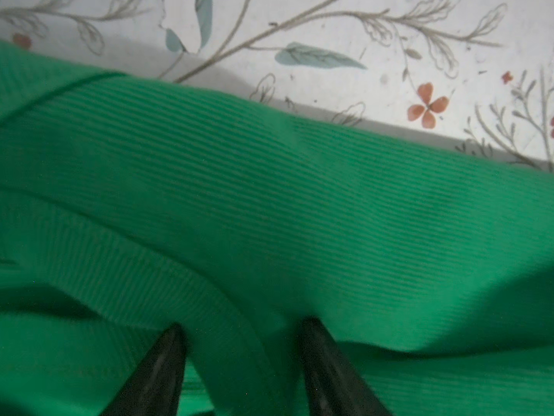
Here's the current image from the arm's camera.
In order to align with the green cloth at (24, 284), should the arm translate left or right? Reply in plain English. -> Left.
